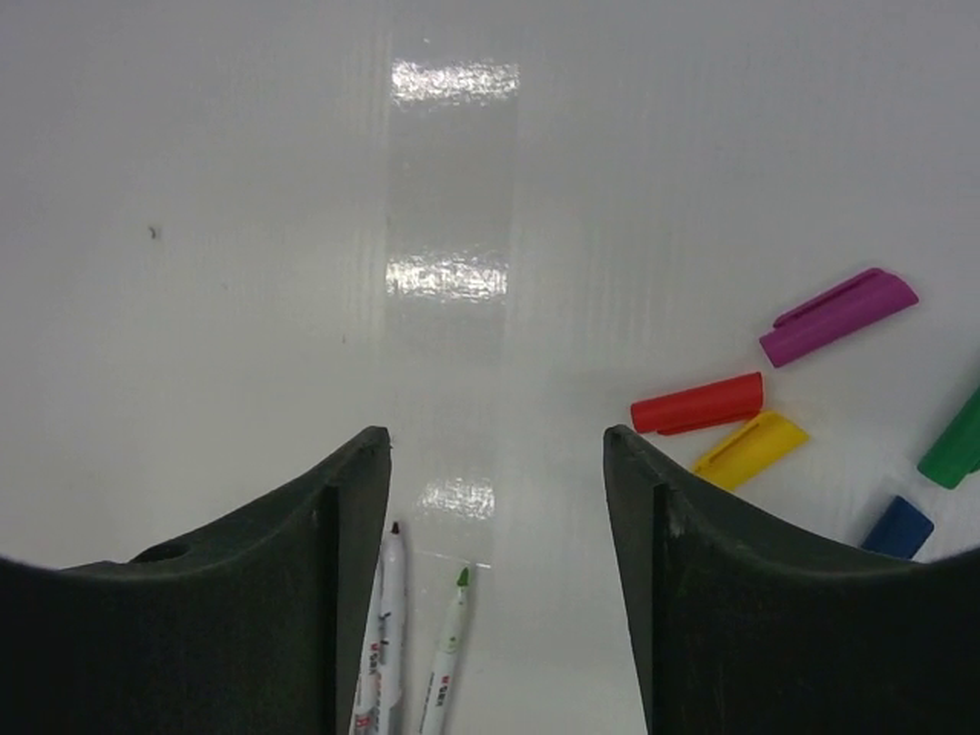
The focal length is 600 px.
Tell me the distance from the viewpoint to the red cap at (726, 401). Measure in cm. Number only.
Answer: 18.7
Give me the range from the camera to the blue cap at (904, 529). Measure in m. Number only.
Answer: 0.177
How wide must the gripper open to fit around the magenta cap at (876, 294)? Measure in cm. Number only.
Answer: 1.3
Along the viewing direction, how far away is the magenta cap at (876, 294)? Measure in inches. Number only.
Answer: 6.6
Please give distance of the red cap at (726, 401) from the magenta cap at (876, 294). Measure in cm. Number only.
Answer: 5.1
